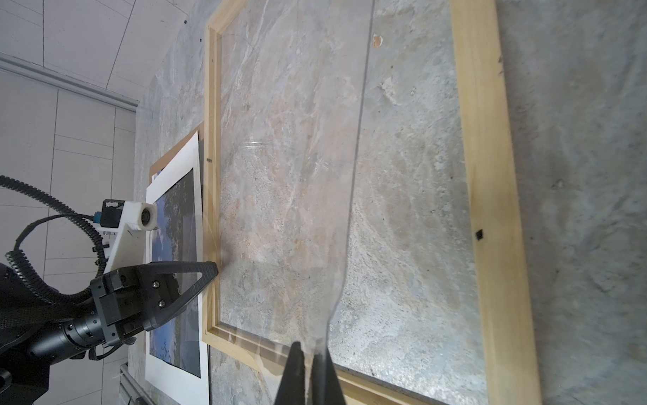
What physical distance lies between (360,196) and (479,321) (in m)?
0.105

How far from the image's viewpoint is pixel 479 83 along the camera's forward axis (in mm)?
139

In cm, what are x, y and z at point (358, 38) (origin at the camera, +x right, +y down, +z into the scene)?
(2.8, -12.6, 20.8)

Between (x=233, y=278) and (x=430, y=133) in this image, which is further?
(x=233, y=278)

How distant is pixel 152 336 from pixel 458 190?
62.1 centimetres

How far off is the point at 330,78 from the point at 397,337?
0.673 feet

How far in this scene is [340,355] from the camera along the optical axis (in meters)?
0.185

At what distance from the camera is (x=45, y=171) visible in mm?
598

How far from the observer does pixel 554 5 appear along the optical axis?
0.131 meters

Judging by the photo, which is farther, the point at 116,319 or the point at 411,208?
the point at 116,319

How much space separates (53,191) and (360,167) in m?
0.852

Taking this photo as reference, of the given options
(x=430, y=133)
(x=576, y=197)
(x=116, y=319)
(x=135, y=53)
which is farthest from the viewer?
(x=135, y=53)

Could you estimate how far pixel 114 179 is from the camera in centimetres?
70.1

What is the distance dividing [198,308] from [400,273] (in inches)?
12.79

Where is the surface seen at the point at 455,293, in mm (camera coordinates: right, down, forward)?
(79, 52, 141)

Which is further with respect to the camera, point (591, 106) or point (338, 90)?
point (338, 90)

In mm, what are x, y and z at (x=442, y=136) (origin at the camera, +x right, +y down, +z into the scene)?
(75, -38, 157)

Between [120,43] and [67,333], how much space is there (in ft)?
2.041

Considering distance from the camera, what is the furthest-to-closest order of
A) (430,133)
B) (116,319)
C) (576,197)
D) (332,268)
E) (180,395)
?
1. (180,395)
2. (116,319)
3. (332,268)
4. (430,133)
5. (576,197)

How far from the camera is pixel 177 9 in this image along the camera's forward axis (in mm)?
512

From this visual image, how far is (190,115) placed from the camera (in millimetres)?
437

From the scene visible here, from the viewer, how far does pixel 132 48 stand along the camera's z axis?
0.585 m

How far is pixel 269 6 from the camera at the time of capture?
29.8 centimetres
